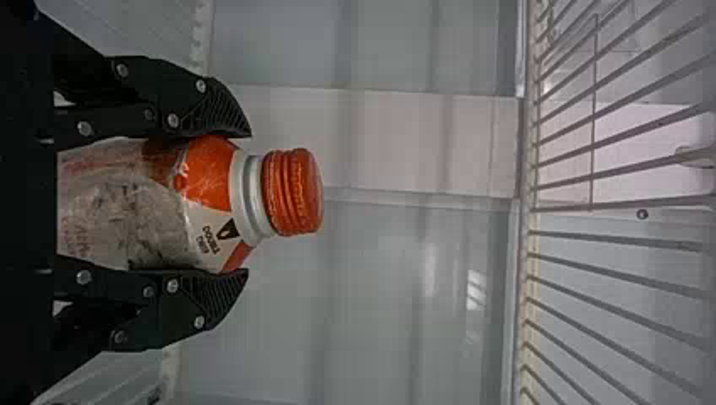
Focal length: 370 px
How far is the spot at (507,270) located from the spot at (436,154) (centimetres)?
11.2cm

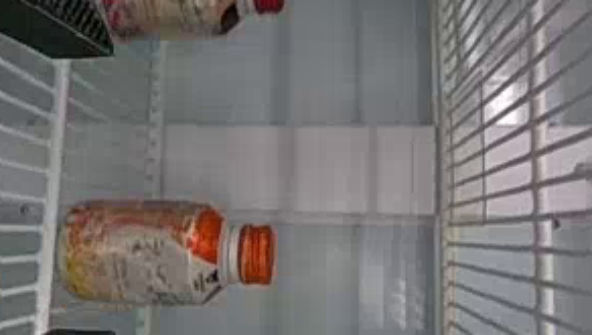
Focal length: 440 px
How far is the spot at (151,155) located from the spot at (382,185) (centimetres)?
22.4cm

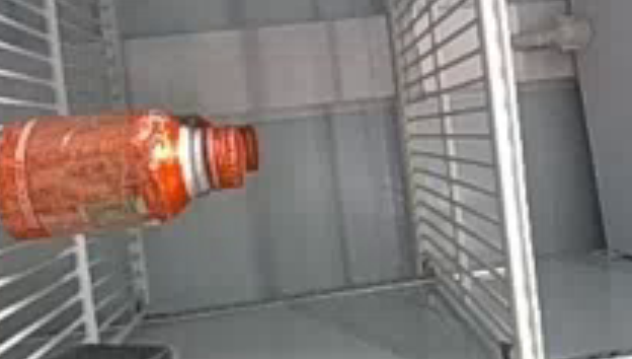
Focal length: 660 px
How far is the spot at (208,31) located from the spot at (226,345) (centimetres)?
30.2cm

